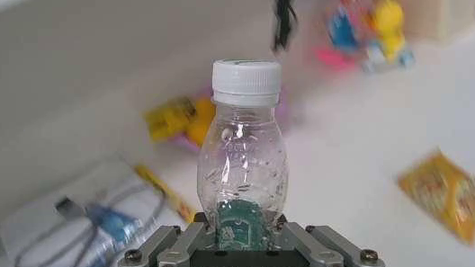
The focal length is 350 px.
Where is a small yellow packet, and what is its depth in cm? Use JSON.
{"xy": [453, 195], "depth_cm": 35.7}
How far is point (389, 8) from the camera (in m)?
0.60
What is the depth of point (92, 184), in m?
0.59
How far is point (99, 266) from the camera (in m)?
0.44
